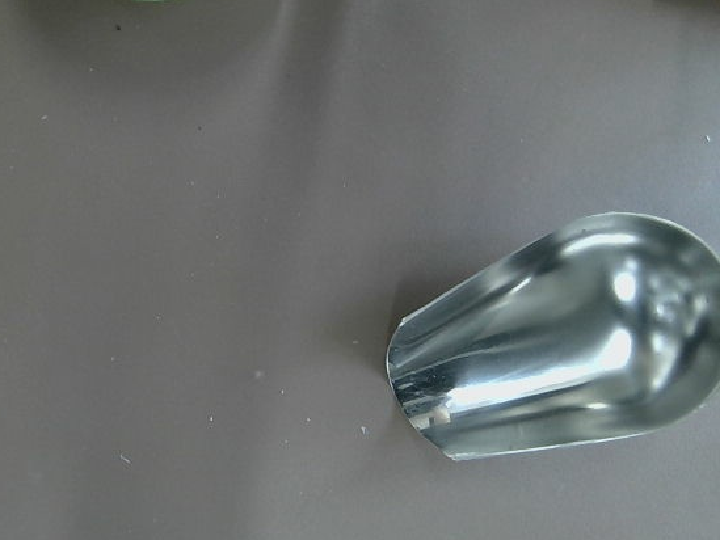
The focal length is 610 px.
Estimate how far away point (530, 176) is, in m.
0.301
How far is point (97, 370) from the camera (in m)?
0.300
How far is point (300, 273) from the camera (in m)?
0.301
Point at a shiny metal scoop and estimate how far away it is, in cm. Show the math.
Location: (563, 340)
Edge pixels: (542, 237), (570, 445)
Apparent span = √((570 − 542)² + (445 − 237)²) = 210 px
Physical span ≈ 9.5 cm
Distance = focal length × physical span / apparent span = 610 × 9.5 / 210 = 27.6 cm
